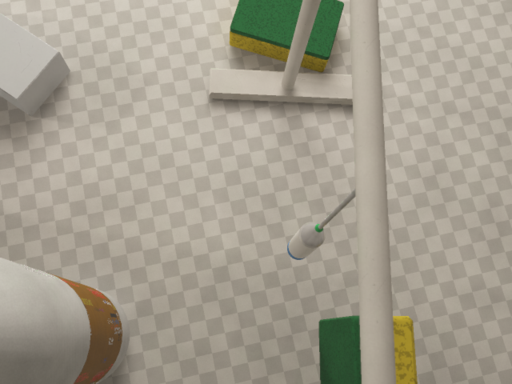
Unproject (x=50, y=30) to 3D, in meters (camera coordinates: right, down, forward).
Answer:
(-0.215, -0.169, 0.553)

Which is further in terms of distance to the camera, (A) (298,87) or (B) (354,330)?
(A) (298,87)

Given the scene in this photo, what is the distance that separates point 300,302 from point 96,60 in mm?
321

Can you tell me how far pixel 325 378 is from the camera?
0.303 metres

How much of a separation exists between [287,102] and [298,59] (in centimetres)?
7.6

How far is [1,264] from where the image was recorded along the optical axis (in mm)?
261

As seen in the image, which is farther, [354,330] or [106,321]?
[106,321]

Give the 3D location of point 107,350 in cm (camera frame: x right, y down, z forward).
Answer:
(-11.0, 11.7, 39.1)

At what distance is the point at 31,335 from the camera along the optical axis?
247mm

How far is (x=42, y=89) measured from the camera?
0.516 meters

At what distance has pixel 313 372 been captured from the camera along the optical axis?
1.596ft

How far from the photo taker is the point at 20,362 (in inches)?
9.47

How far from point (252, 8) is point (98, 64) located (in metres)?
0.169

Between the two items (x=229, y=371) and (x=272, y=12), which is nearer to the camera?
(x=229, y=371)

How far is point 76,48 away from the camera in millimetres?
550

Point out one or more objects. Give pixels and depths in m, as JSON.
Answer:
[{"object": "sponge", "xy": [278, 26], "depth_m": 0.535}]

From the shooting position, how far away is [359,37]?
0.784 ft

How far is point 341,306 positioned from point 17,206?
1.061 ft
